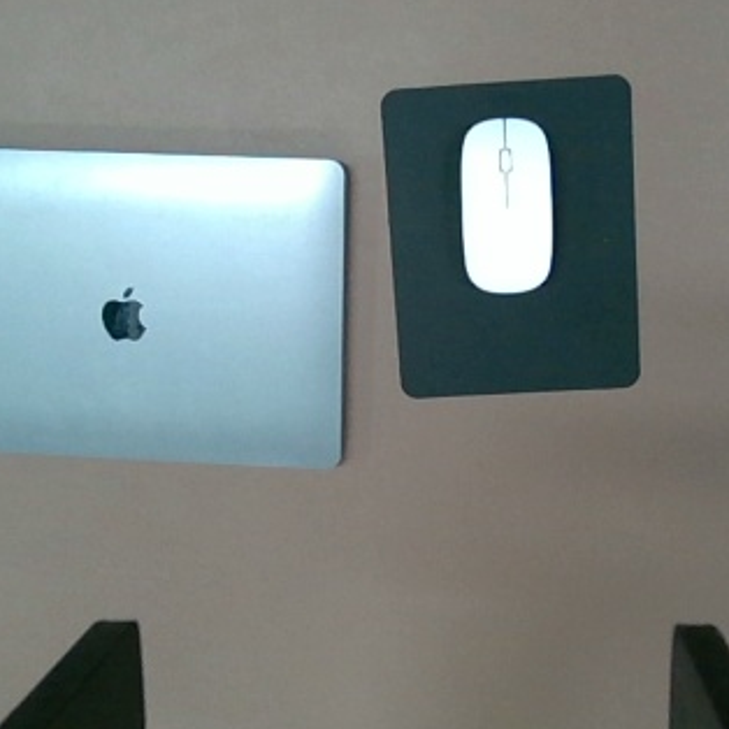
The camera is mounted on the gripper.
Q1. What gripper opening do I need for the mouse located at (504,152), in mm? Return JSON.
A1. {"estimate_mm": 57}

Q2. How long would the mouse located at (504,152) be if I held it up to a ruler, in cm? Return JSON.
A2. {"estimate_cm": 11.2}

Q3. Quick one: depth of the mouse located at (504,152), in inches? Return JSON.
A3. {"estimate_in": 22.6}

